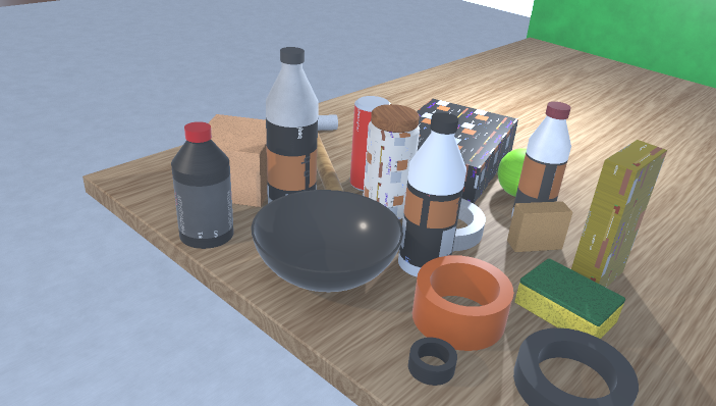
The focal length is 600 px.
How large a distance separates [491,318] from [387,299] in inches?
5.17

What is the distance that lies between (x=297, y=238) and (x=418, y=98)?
1.947 ft

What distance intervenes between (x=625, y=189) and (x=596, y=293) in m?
0.12

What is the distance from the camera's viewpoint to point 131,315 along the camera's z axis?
5.720 feet

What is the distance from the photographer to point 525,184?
2.711 ft

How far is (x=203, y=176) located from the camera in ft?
2.33

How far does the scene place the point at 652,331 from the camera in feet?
2.21

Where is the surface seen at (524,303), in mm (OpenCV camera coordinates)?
(192, 116, 690)

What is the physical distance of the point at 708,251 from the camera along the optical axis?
82.3 centimetres

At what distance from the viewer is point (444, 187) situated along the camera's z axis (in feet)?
2.19

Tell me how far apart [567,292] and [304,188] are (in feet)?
1.20

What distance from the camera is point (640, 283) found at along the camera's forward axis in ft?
2.46

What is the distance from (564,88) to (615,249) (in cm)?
77.5

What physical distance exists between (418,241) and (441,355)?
5.82 inches

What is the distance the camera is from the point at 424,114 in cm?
101.7

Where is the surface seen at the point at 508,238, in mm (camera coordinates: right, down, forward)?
(204, 47, 809)

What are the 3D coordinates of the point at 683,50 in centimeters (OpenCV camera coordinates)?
(80.3, -37.5, 147.6)

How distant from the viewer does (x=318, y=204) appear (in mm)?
783
